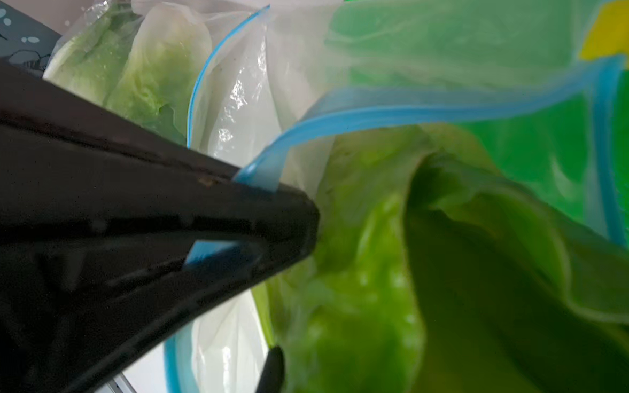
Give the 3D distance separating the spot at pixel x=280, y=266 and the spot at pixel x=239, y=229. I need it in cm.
~1.8 cm

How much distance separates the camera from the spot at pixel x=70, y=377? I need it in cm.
~7.3 cm

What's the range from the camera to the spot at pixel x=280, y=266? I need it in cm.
~9.0 cm

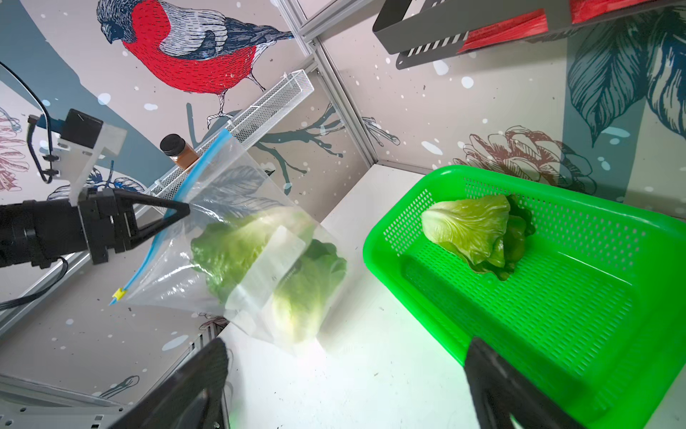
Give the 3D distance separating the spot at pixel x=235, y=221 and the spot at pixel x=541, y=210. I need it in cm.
~47.0 cm

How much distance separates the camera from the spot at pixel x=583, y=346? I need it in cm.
~30.3 cm

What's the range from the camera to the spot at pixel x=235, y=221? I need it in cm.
~36.4 cm

